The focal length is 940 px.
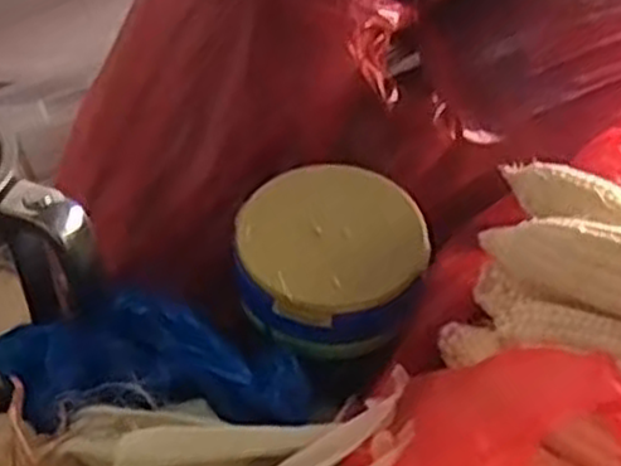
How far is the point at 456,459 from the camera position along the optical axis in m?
0.50

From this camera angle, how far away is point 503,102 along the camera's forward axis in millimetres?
730

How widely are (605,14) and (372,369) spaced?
314 millimetres

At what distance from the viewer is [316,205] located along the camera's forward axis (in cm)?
61.8

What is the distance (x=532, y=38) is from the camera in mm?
718

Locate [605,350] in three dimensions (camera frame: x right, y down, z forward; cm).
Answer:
(15.6, 6.2, 50.2)

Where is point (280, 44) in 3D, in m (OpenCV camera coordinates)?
(-0.022, -0.135, 0.671)

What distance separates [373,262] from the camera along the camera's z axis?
59.5cm

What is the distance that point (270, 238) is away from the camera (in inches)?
23.58

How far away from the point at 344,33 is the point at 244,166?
0.396 feet

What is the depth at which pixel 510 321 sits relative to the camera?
1.729 feet

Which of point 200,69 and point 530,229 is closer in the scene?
point 530,229

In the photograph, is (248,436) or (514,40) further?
(514,40)

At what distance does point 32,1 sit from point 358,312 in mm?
766

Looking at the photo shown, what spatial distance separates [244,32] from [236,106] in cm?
5.5

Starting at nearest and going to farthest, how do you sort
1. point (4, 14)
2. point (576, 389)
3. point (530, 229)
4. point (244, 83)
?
point (576, 389)
point (530, 229)
point (244, 83)
point (4, 14)

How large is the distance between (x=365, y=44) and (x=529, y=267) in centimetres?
21.9

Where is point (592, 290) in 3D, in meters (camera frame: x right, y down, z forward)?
(0.156, 0.032, 0.523)

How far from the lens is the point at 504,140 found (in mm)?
733

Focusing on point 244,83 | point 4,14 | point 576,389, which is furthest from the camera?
point 4,14

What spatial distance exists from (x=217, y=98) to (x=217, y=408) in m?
0.24

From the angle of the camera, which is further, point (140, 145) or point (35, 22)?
point (35, 22)

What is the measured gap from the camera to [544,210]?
58.7 centimetres
